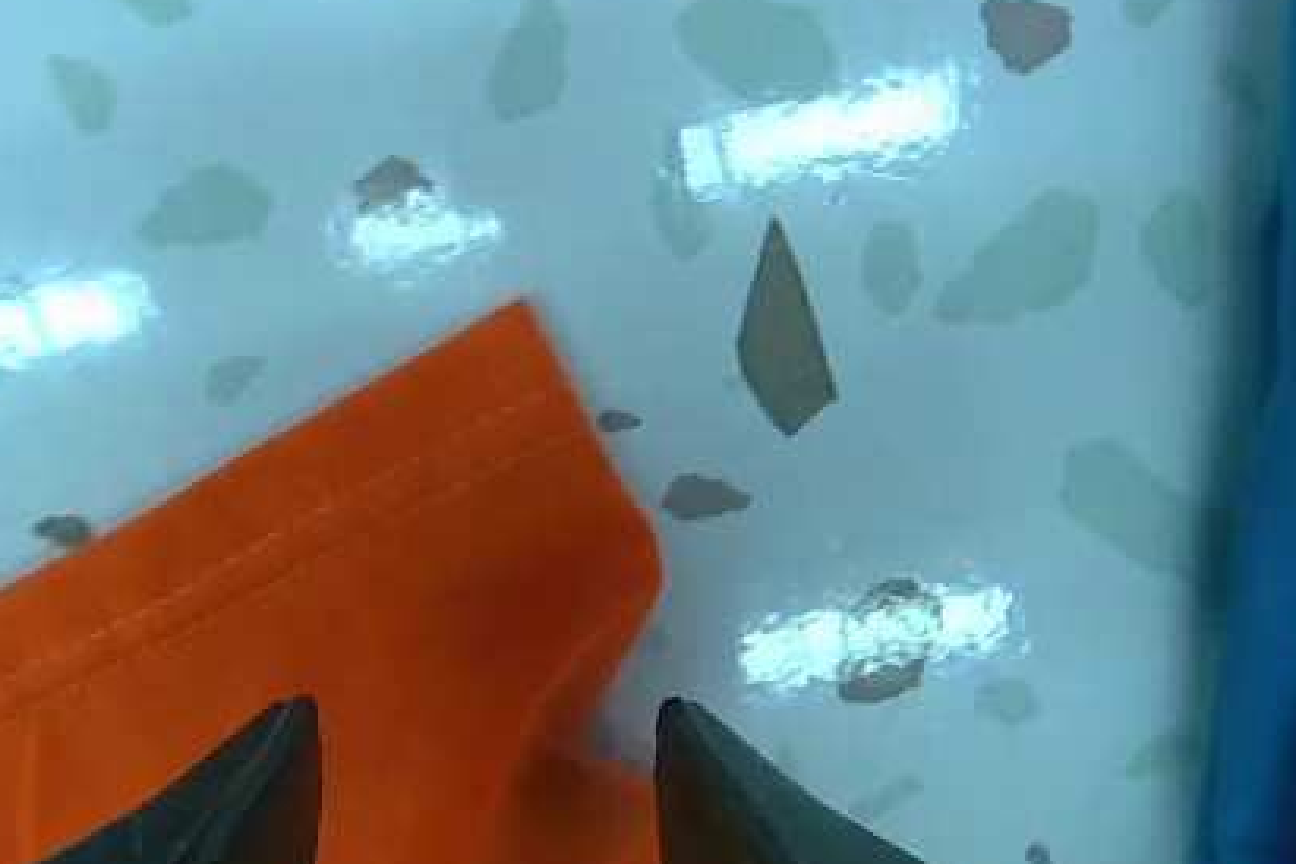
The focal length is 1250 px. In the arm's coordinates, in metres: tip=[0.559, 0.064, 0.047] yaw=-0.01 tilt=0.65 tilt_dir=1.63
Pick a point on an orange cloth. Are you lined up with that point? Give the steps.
Orange cloth: pixel (430, 559)
Where the gripper would land if lowered vertically: (495, 662)
Error right in the picture ~ -0.009 m
Error up in the picture ~ 0.015 m
Picture right, in the arm's axes = (cos(yaw), sin(yaw)) = (cos(-0.01), sin(-0.01)) = (1.000, -0.010)
Picture up, in the arm's axes = (-sin(yaw), cos(yaw)) = (0.010, 1.000)
Move = error right * picture right + error up * picture up = -0.009 * (1.000, -0.010) + 0.015 * (0.010, 1.000) = (-0.009, 0.015) m
Target = tip + move = (0.559, 0.064) + (-0.009, 0.015) = (0.550, 0.079) m
Length of the move = sqrt((-0.009)**2 + 0.015**2) = 0.017 m
Lined up (within 0.02 m)? 0.017 < 0.02, so yes
